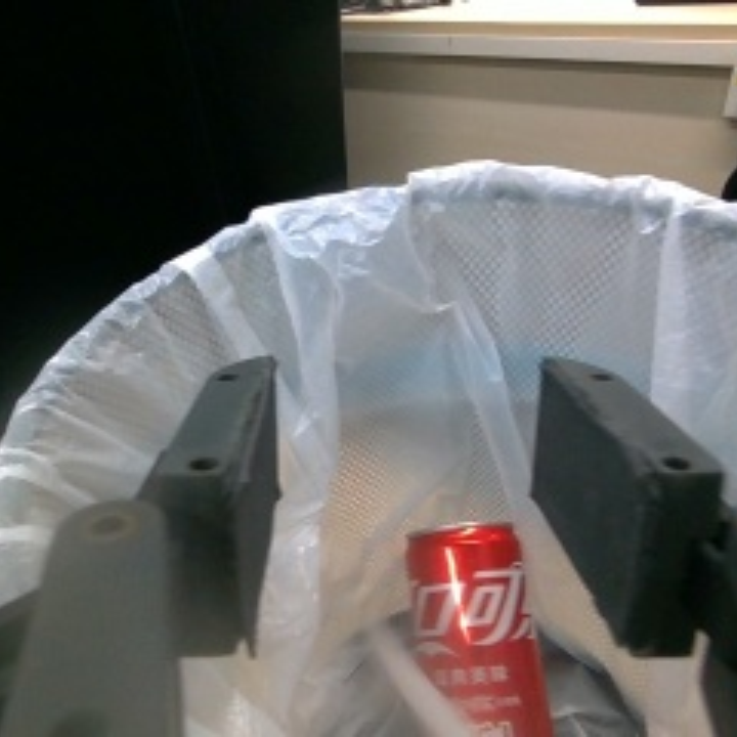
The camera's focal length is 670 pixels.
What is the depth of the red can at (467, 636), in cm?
30.6
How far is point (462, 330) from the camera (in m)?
0.282
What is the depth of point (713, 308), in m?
0.223
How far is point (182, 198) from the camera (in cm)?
118.3
